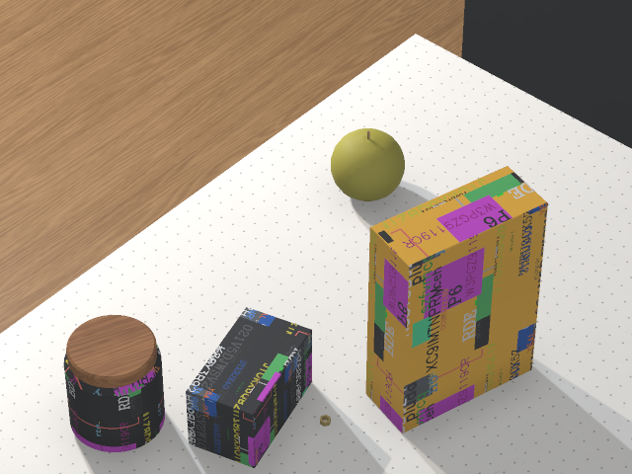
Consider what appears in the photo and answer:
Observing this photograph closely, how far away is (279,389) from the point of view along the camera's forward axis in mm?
2072

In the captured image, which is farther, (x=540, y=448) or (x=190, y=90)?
(x=190, y=90)

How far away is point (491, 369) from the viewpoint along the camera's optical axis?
6.974 ft

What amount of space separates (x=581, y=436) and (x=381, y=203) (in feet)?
1.203

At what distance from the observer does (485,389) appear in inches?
84.25

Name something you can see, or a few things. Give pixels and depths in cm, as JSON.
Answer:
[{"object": "box", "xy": [249, 387], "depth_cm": 205.0}]

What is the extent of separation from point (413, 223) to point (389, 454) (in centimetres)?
23.1

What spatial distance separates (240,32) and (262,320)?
1.560 metres

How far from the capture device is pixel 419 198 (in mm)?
2344

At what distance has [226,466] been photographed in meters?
2.076

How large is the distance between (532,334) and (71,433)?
0.440 meters

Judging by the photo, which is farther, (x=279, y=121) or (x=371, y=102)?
(x=279, y=121)

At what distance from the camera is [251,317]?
2.115 metres

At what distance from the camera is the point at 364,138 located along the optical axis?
2.305m

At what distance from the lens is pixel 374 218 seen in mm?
2321

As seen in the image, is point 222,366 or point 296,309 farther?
point 296,309

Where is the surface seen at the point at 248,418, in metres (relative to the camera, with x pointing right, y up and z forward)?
(-0.060, -0.162, 2.031)

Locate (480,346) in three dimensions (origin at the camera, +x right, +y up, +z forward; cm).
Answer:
(15.1, -10.0, 209.2)
